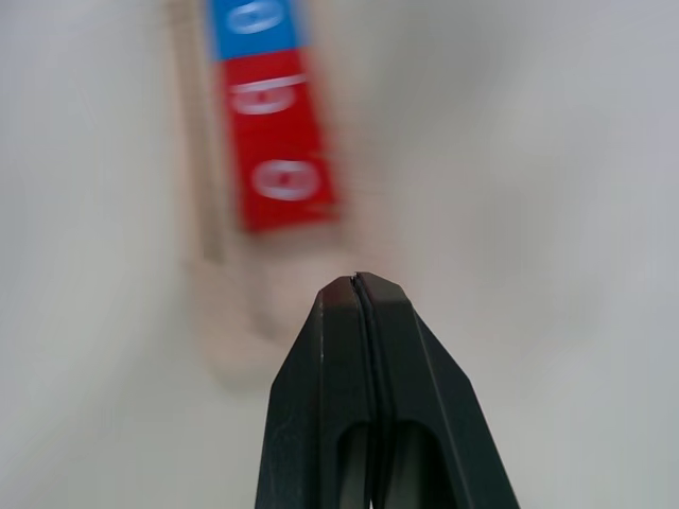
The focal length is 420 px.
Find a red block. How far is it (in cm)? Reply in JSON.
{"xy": [265, 89], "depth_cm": 15.3}
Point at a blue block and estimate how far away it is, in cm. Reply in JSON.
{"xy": [248, 27], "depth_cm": 15.9}
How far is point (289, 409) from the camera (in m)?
0.061
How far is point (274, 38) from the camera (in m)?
0.158
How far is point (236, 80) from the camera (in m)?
0.153
